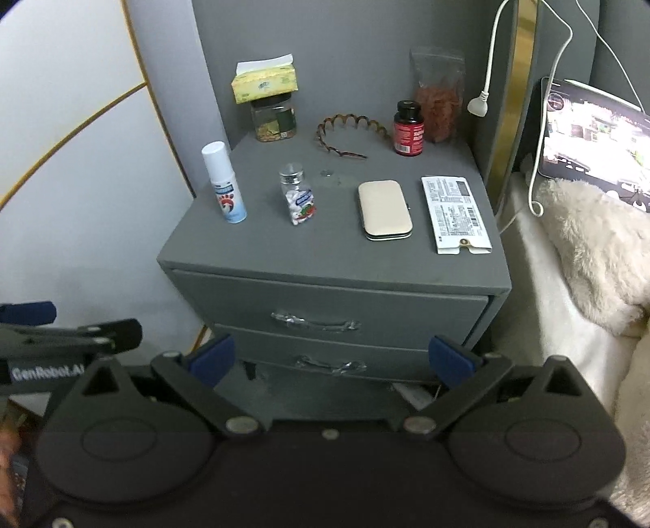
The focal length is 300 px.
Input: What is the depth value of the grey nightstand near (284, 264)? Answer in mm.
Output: Approximately 383 mm.
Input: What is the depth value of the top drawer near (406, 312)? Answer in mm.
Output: Approximately 392 mm.
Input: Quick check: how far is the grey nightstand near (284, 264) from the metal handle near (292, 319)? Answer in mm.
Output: Around 102 mm.
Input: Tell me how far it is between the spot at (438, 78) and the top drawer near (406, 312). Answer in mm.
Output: About 435 mm.
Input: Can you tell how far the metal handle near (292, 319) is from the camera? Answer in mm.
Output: Around 445 mm.
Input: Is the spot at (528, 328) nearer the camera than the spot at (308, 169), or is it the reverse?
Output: the spot at (528, 328)
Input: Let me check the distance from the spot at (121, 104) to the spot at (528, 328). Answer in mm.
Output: Best guess: 770 mm.
